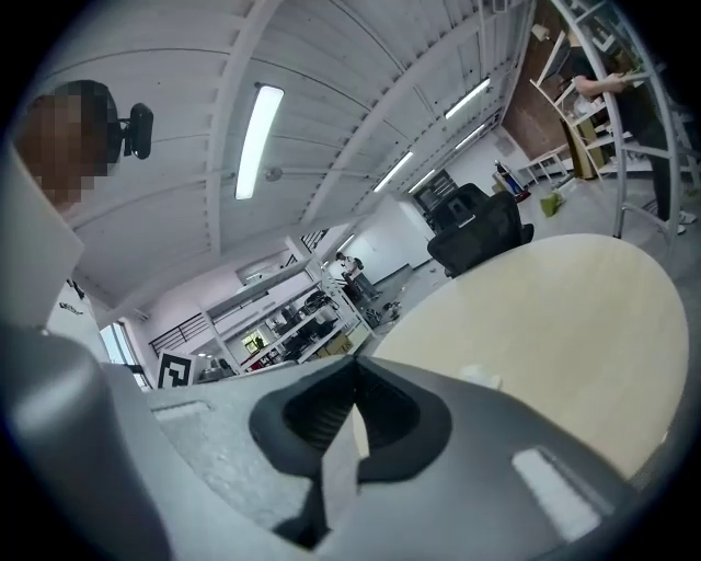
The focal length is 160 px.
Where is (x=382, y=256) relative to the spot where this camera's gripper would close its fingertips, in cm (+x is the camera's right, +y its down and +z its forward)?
(75.1, -55.4, 434.3)

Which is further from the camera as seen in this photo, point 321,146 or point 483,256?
point 321,146

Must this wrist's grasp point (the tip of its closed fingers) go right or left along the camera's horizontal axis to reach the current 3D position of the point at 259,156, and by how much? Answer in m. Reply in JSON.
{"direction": "left", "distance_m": 0.772}

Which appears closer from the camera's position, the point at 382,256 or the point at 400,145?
the point at 400,145

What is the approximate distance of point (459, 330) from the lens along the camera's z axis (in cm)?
42.4

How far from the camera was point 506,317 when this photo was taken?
0.324 metres

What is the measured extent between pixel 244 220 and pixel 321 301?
162.4 centimetres

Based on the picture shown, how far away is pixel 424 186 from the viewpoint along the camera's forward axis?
3.967m

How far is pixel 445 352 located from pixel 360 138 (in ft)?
8.352

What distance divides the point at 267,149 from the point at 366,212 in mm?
3145

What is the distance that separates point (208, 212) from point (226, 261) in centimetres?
102.8

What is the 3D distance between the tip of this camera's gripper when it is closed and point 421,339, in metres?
0.504

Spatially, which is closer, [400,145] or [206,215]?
[206,215]

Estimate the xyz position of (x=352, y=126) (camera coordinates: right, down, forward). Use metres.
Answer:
(-0.042, -1.927, 1.730)

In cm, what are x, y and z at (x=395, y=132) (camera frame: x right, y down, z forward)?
(68.2, -241.5, 225.0)

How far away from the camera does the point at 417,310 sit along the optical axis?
2.471ft

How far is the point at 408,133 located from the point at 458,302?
3366 mm

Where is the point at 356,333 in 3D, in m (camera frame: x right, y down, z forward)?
(0.018, 0.877, 2.420)

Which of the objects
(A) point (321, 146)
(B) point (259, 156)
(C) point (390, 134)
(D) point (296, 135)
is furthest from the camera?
(C) point (390, 134)

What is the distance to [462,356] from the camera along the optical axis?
33.1 cm

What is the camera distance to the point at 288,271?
2.392m

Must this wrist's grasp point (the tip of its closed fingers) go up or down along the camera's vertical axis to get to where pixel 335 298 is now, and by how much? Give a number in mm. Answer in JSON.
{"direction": "down", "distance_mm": 317}

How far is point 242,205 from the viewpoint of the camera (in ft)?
5.903

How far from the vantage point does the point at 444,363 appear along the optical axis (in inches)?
13.98

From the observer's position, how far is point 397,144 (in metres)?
2.619

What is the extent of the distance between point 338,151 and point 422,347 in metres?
2.588

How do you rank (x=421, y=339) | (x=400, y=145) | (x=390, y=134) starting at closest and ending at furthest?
(x=421, y=339)
(x=390, y=134)
(x=400, y=145)
